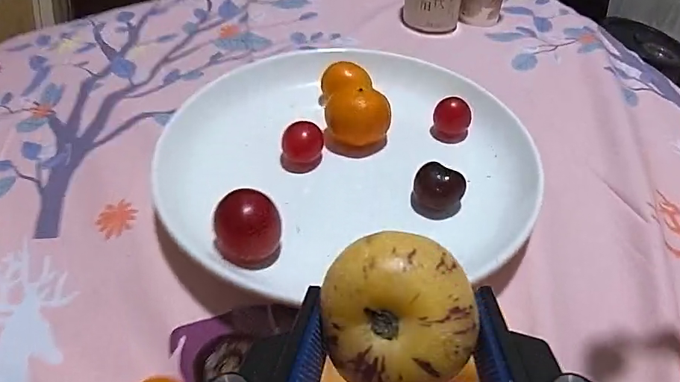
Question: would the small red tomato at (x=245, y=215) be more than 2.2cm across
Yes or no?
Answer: Yes.

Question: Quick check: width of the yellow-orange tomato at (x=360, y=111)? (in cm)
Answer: Around 4.5cm across.

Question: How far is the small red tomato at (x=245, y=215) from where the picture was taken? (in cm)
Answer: Somewhere near 23.1cm.

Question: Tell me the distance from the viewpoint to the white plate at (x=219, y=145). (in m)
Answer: It's about 0.313m away.

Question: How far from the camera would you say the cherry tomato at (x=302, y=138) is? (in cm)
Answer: Depth: 30.2cm.

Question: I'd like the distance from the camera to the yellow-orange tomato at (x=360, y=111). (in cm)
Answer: About 31.2cm from the camera.

